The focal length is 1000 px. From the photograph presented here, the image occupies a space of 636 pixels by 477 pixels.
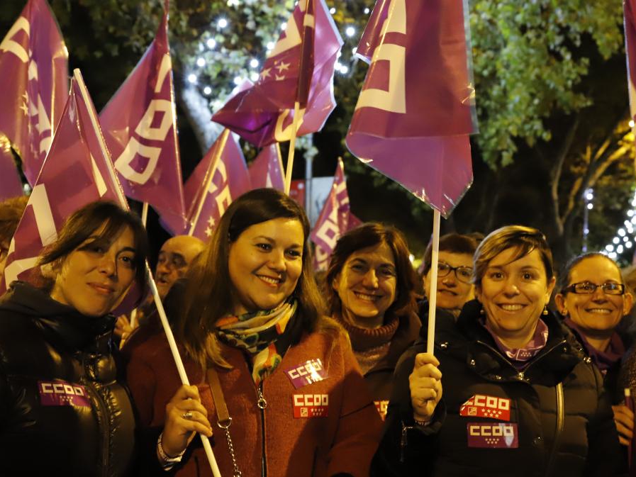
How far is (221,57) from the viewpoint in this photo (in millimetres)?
16058

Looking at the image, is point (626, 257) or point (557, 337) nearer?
point (557, 337)

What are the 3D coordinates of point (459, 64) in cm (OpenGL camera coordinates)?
(62, 76, -435)

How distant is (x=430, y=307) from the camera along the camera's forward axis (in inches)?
158

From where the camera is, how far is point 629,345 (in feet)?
19.8

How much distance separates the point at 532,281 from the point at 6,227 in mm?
2727

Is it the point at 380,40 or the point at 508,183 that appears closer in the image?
the point at 380,40

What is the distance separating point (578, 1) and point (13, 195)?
1146 cm

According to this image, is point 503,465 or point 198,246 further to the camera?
point 198,246

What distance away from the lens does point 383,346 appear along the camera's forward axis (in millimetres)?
5315

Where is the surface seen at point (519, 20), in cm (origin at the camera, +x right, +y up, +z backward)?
(331, 358, -1639)

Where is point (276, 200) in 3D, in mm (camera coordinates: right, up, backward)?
(-175, 163, -4253)

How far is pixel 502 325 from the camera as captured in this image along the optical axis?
14.3 feet

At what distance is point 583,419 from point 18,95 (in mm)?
4327

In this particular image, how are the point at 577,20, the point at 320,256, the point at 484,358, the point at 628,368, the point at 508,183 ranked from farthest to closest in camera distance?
1. the point at 508,183
2. the point at 577,20
3. the point at 320,256
4. the point at 628,368
5. the point at 484,358

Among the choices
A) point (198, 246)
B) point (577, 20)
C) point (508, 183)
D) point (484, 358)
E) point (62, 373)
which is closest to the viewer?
point (62, 373)

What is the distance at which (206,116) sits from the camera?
53.9 ft

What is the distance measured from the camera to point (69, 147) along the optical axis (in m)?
4.45

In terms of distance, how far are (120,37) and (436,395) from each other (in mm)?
15061

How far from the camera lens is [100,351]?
3.82m

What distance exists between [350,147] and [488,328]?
1010 millimetres

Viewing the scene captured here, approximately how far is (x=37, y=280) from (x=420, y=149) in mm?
1694

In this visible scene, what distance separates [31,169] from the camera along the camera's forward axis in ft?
21.1
